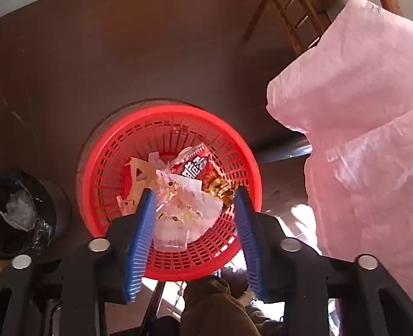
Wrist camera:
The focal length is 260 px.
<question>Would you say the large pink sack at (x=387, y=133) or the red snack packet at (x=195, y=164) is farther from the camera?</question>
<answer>The red snack packet is further.</answer>
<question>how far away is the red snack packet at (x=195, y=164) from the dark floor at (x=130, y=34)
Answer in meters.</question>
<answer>Looks like 0.771 meters.</answer>
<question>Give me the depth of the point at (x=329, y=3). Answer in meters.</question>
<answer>0.477 meters from the camera.</answer>
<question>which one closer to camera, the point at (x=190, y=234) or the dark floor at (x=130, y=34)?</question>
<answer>The closer one is the point at (x=190, y=234).</answer>
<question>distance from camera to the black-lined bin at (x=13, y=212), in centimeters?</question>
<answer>It's 63.3 centimeters away.</answer>
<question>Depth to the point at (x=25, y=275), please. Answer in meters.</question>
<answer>Its depth is about 0.058 meters.</answer>
